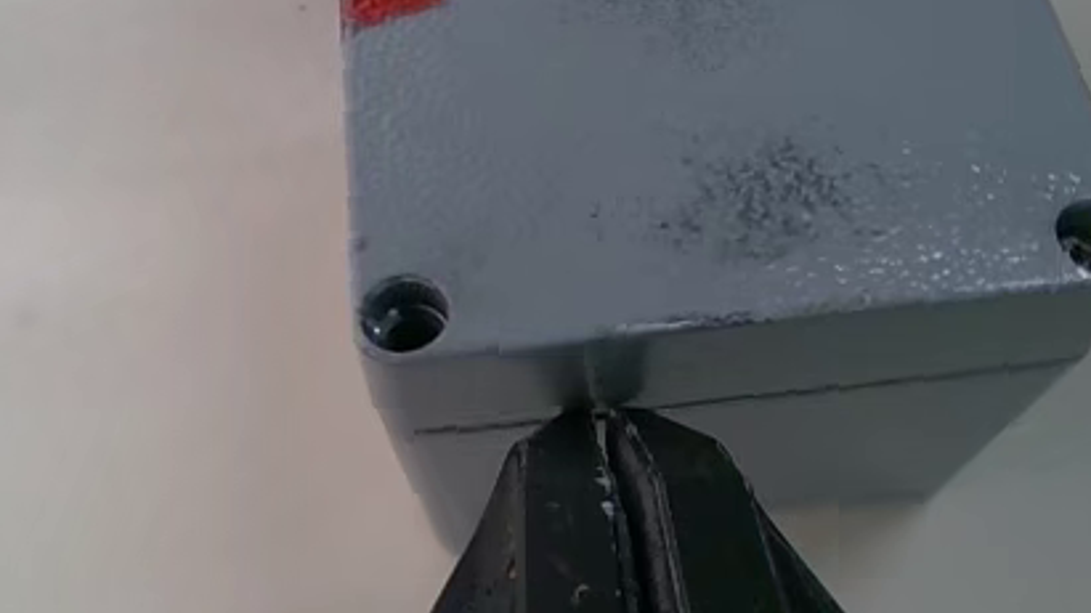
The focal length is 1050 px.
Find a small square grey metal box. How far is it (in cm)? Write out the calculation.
Pixel: (731, 147)
Opposite edges: (351, 170), (1086, 97)
Size in the image = √((1086 - 351)² + (170 - 97)²) = 739 px
Physical size ≈ 6.4 cm
Distance = focal length × physical size / size in the image = 1050 × 6.4 / 739 = 9.1 cm
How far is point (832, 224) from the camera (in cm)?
8.5
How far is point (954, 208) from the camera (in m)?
0.085
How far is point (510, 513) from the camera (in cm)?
7.5
